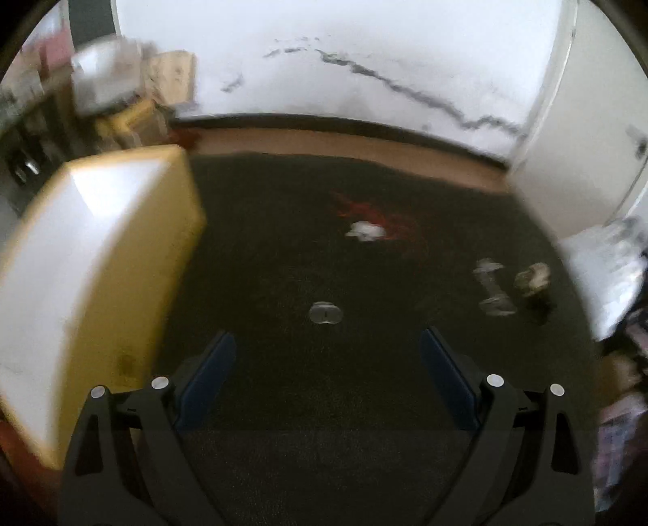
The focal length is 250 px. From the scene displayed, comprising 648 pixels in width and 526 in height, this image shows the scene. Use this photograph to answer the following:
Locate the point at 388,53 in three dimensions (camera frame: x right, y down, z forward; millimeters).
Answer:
(356, -1169, 986)

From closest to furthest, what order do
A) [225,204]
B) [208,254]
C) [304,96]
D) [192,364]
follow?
1. [192,364]
2. [208,254]
3. [225,204]
4. [304,96]

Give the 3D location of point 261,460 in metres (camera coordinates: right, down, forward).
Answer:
(-0.051, 0.161, 0.150)

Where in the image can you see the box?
(93, 263)

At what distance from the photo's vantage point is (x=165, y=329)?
20.4 centimetres

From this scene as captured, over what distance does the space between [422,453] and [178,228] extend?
32.5cm

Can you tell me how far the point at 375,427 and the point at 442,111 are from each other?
1.685 meters

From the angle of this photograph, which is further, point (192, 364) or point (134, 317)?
point (134, 317)

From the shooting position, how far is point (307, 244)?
28.5 cm

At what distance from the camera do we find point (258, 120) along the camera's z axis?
1357mm

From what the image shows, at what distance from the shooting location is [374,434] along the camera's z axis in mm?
172

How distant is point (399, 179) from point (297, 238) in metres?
0.219

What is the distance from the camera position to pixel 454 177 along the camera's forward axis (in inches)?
51.09

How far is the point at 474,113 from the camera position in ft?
3.929

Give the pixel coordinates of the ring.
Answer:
(325, 314)

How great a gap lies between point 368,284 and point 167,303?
21.5cm

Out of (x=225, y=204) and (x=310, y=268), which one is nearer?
(x=310, y=268)

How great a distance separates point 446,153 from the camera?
4.822 ft

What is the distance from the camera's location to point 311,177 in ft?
1.195
